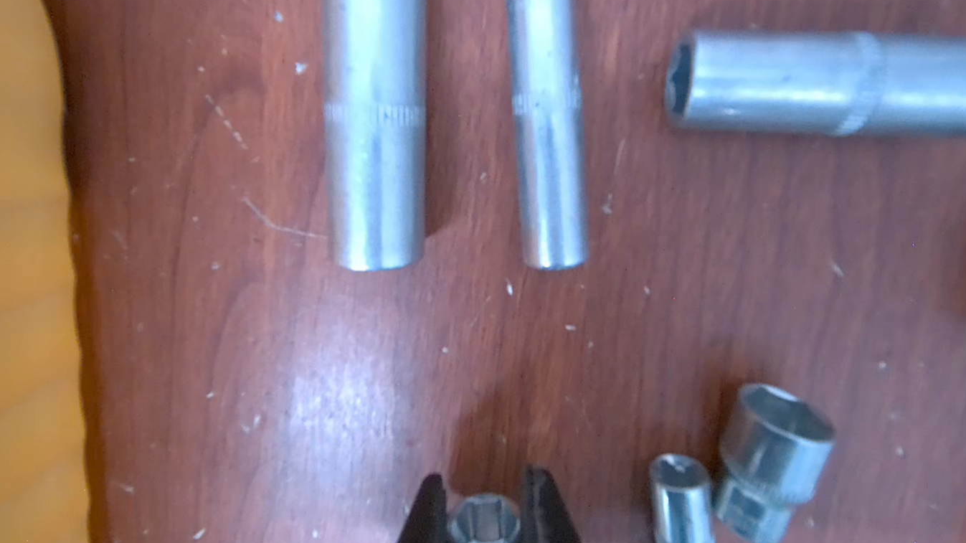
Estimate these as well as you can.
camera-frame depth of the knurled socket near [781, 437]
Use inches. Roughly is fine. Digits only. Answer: 3
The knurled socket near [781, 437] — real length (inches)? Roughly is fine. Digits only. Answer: 1
